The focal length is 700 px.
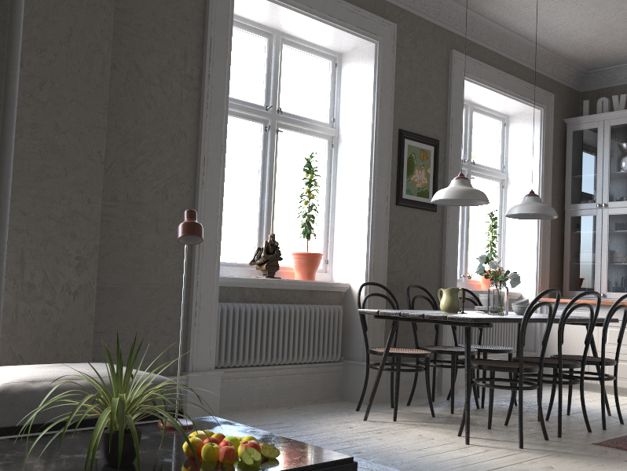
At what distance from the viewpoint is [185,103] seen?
13.9 ft

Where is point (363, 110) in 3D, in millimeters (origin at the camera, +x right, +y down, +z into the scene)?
(390, -977, 5466)

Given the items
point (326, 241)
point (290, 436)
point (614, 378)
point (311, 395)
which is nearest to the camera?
point (290, 436)

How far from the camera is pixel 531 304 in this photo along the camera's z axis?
3.96m

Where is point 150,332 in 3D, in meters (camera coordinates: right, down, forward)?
(-0.95, 0.56, 4.05)

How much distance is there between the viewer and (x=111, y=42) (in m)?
3.71

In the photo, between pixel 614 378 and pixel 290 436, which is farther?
pixel 614 378

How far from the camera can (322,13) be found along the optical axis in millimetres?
5017

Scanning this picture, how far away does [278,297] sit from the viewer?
4.99 m

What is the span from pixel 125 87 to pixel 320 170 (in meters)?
6.59

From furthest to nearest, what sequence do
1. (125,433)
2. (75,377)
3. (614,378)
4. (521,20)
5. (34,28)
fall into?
(521,20) → (614,378) → (34,28) → (75,377) → (125,433)

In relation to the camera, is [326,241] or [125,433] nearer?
[125,433]

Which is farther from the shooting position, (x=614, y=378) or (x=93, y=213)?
(x=614, y=378)

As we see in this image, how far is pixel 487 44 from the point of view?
21.3 feet

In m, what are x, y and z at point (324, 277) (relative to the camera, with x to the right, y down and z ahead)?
(0.09, 0.34, 5.52)

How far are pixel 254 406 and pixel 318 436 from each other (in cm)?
90

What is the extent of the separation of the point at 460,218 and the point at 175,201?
3.49 metres

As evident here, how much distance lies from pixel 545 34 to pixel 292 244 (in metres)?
4.74

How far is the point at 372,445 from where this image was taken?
383 cm

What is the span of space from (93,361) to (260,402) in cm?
141

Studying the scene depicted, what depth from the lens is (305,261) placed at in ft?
16.9

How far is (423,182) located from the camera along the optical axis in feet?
19.0

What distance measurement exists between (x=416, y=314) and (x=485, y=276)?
665mm
